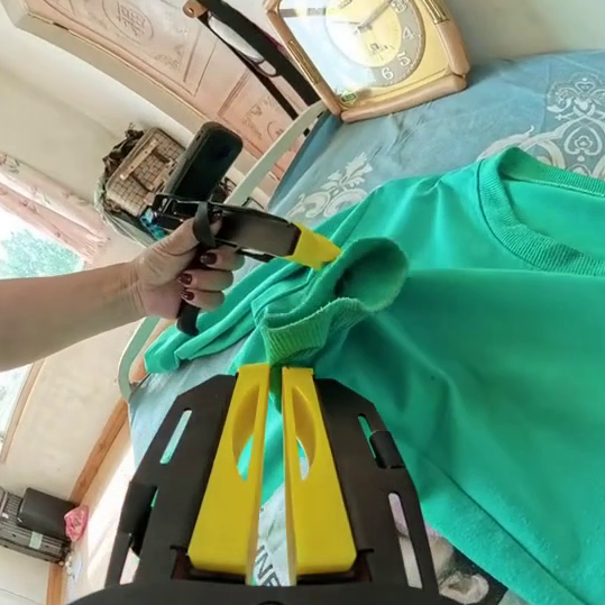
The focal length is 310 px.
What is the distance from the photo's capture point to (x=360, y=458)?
0.249 ft

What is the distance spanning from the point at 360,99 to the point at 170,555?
2.811 feet

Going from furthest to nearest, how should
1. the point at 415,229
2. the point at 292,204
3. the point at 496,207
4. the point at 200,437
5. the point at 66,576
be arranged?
the point at 66,576, the point at 292,204, the point at 415,229, the point at 496,207, the point at 200,437

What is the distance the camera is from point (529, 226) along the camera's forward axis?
9.68 inches

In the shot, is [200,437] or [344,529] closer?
[344,529]

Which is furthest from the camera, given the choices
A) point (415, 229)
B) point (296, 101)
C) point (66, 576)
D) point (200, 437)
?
point (66, 576)

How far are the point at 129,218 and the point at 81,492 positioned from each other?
3156 mm

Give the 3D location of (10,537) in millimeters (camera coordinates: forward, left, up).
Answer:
(1782, 3208, -2364)

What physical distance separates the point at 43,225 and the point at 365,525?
318.6cm

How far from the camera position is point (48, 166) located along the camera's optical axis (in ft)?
7.024

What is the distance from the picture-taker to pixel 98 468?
272.8cm

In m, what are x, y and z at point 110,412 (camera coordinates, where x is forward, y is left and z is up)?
(2.771, 2.031, -1.085)

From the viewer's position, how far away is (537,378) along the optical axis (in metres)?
0.166

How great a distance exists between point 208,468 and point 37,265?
3.402 meters

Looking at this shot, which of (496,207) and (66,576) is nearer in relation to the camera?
(496,207)

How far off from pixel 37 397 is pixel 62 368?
0.455m

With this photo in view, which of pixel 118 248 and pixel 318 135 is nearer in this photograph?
pixel 318 135

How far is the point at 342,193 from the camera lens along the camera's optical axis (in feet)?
1.834

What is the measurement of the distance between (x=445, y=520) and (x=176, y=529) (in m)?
0.172

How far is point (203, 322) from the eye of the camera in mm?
553

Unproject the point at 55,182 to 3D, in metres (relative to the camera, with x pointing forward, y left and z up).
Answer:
(2.194, 2.105, 1.193)

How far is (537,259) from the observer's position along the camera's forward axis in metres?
0.218

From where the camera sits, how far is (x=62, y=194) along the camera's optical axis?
221.2cm
